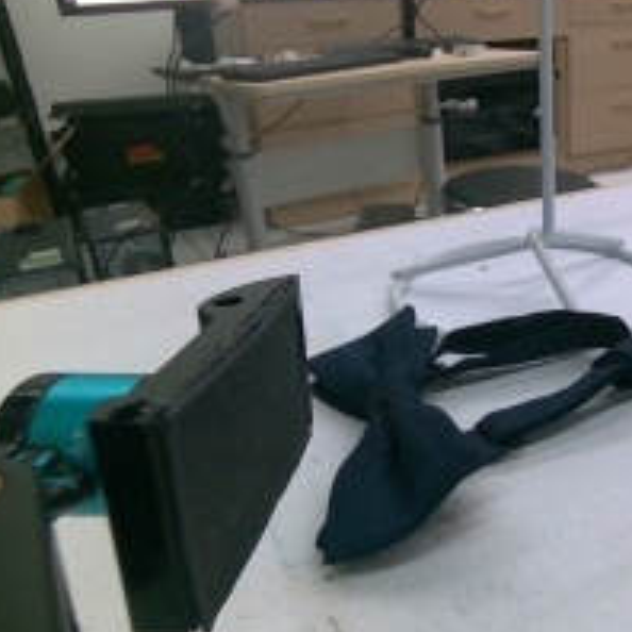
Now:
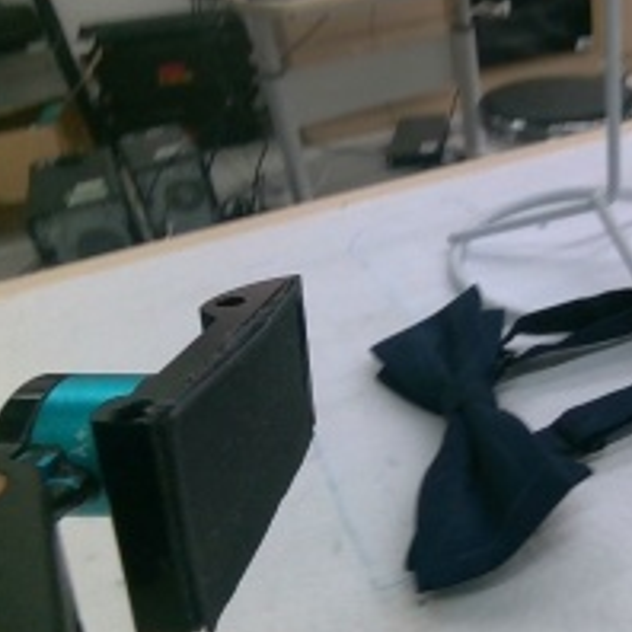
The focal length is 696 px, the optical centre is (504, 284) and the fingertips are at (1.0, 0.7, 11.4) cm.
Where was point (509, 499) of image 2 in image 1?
[419, 476]
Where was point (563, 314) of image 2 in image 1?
[492, 331]
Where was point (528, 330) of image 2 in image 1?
[458, 348]
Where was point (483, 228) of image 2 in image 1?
[426, 265]
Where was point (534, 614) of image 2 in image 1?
[440, 587]
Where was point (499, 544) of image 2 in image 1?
[406, 519]
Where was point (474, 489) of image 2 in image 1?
[389, 474]
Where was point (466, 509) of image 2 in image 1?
[378, 491]
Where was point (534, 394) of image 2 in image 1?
[460, 403]
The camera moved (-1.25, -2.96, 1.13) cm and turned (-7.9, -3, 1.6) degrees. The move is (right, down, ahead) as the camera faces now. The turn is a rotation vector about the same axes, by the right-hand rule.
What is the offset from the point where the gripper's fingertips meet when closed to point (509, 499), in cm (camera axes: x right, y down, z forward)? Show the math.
Match in image 1: (419, 476)
Lens distortion: small
Corrected for the turn = (419, 476) rotated by (7.9, 3, -1.6) degrees = (462, 377)
Parallax in y = 377 − 499 = -122 px
Pixels from centre = 377 − 284 = 93 px
Depth = (focal length × move down − pixels from centre × move ahead) / parallax = (696 × (-2.96) − 93 × 1.13) / (-122) = (-2060.16 − 105.09) / (-122) = -2165.25 / (-122) = 17.7 cm
Right of the camera = (x − centre x) × depth / focal length = (509 − 504) × 17.7 / 696 = 0.1 cm
Down from the camera = (y − centre y) × depth / focal length = (499 − 284) × 17.7 / 696 = 5.5 cm
From the fingertips = (right, down, depth) − fingertips = (0.1, 5.5, 17.7) − (1.0, 0.7, 11.4) = (-0.9, 4.8, 6.3) cm
Between the fingers? no
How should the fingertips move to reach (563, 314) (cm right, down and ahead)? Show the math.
Match in image 1: (492, 331)
Lens distortion: small
Corrected for the turn = (492, 331) rotated by (7.9, 3, -1.6) degrees = (528, 235)
Parallax in y = 235 − 314 = -79 px
Pixels from centre = 235 − 284 = -49 px
Depth = (focal length × move down − pixels from centre × move ahead) / parallax = (696 × (-2.96) − (-49) × 1.13) / (-79) = (-2060.16 − (-55.37)) / (-79) = -2004.79 / (-79) = 25.4 cm
Right of the camera = (x − centre x) × depth / focal length = (563 − 504) × 25.4 / 696 = 2.2 cm
Down from the camera = (y − centre y) × depth / focal length = (314 − 284) × 25.4 / 696 = 1.1 cm
From the fingertips = (right, down, depth) − fingertips = (2.2, 1.1, 25.4) − (1.0, 0.7, 11.4) = (1.2, 0.4, 14.0) cm
Between the fingers? no
